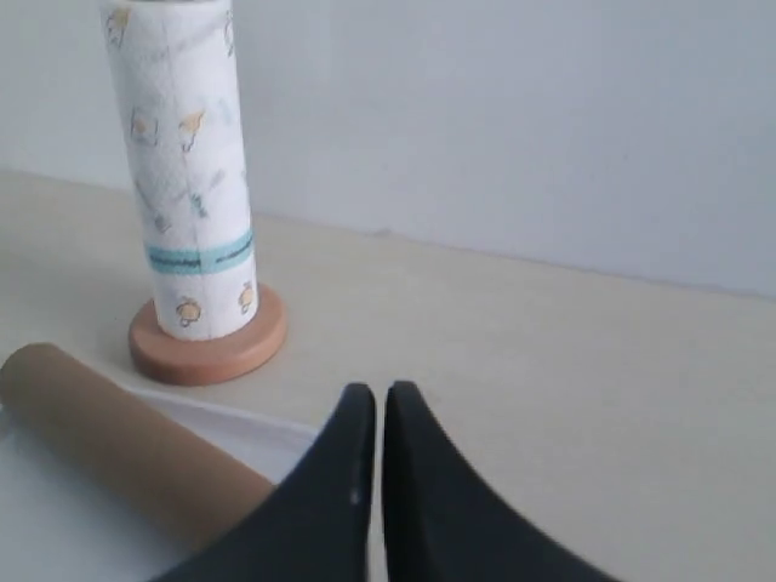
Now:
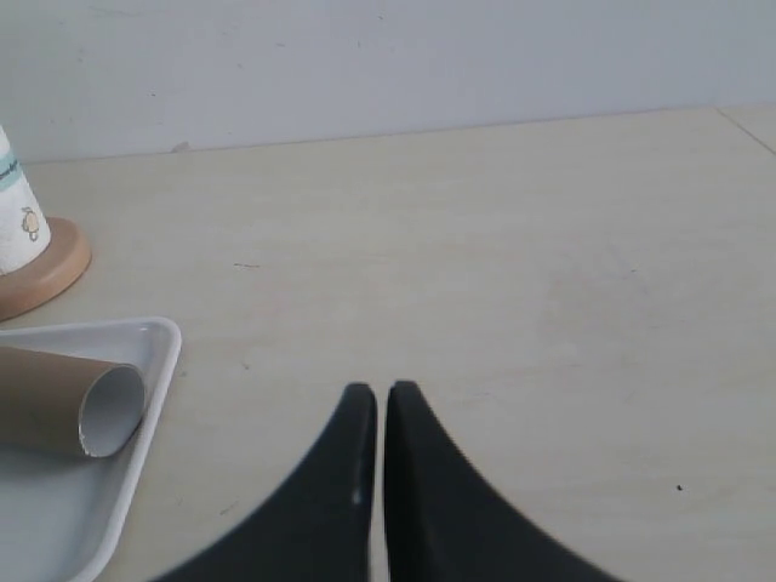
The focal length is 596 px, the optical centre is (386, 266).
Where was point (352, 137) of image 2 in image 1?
[555, 265]
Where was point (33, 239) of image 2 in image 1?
[244, 311]
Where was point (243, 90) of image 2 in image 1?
[459, 197]
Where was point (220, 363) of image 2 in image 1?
hidden
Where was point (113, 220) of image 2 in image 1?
[311, 298]
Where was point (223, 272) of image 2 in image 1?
hidden
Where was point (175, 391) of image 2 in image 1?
hidden
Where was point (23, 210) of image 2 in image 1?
[244, 285]
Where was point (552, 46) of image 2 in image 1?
out of view
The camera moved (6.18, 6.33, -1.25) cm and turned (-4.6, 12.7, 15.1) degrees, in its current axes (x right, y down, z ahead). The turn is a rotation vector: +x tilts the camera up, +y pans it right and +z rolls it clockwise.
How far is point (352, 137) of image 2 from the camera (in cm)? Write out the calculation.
Same point in image 1: (555, 265)
Lens distortion: small
Without the rotation = (555, 265) rotated by (4.6, -12.7, -15.1) degrees = (409, 193)
Disparity in x = 409 - 352 = 57 px
Pixels from centre = 409 - 386 = 23 px
Depth = (focal length * move right - pixels from centre * move ahead) / disparity = (596 * 6.18 - 23 * (-1.25)) / 57 = (3683.28 - (-28.75)) / 57 = 3712.03 / 57 = 65.1 cm
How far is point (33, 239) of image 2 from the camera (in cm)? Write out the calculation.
Same point in image 1: (244, 311)
Lens distortion: small
Without the rotation = (244, 311) rotated by (4.6, -12.7, -15.1) degrees = (109, 321)
Disparity in y = 321 - 239 = 82 px
Pixels from centre = 321 - 266 = 55 px
Depth = (focal length * move down - pixels from centre * move ahead) / disparity = (596 * 6.33 - 55 * (-1.25)) / 82 = (3772.68 - (-68.75)) / 82 = 3841.43 / 82 = 46.8 cm
